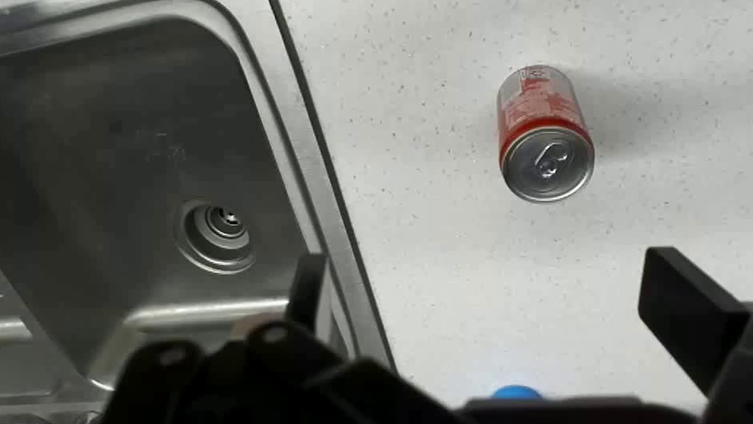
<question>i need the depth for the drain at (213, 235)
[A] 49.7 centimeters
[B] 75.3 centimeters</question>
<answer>B</answer>
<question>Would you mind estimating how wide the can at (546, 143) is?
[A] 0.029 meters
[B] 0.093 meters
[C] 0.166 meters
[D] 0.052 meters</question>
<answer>D</answer>
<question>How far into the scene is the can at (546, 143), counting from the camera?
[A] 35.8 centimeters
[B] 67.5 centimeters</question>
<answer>A</answer>
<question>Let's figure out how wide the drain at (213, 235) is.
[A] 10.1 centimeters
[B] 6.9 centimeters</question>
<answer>A</answer>
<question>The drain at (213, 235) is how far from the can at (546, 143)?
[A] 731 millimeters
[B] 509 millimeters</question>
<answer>B</answer>
